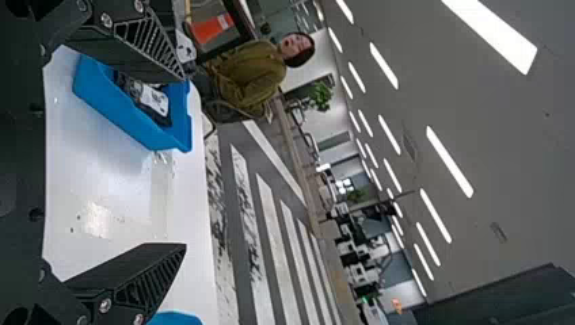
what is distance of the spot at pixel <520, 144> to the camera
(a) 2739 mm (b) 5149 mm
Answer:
a
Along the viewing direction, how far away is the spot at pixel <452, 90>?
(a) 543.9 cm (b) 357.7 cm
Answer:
b
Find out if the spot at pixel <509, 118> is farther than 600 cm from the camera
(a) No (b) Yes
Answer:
a
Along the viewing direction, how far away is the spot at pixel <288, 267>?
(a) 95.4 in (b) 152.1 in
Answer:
b
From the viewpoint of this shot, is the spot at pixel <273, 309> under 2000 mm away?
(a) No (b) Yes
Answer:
a
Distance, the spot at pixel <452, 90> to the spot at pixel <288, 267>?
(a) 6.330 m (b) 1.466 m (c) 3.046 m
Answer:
c
